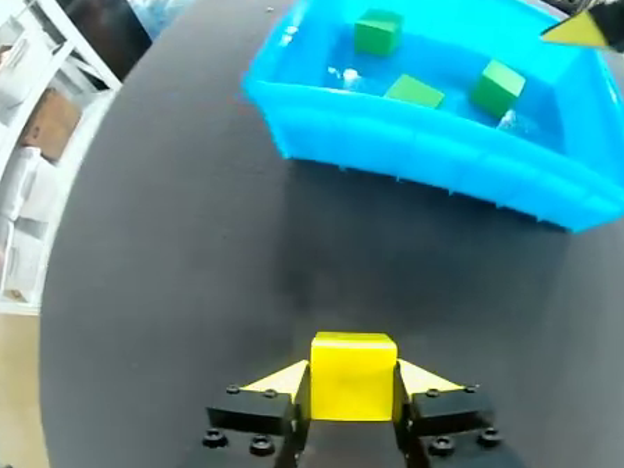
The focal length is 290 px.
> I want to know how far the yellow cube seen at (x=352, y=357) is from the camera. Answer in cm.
10.0 centimeters or so.
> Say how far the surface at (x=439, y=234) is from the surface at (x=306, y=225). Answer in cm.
They're about 8.1 centimeters apart.
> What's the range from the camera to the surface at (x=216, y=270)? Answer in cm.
It's roughly 17.6 centimeters from the lens.
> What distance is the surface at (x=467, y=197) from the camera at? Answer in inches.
Approximately 6.6 inches.
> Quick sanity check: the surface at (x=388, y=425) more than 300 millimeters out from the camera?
nope
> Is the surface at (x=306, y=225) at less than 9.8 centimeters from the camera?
nope
